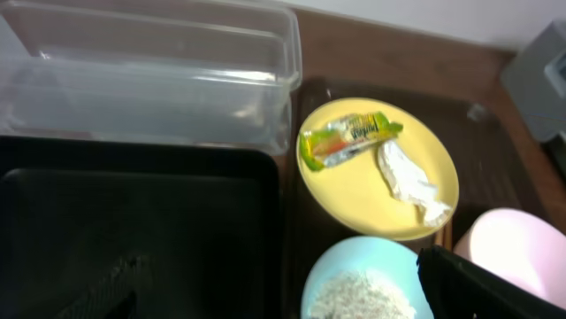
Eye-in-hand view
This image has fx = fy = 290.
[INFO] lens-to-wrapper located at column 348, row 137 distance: 34 cm
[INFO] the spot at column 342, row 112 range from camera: 36 cm
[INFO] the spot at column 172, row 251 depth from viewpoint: 25 cm
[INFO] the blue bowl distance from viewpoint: 26 cm
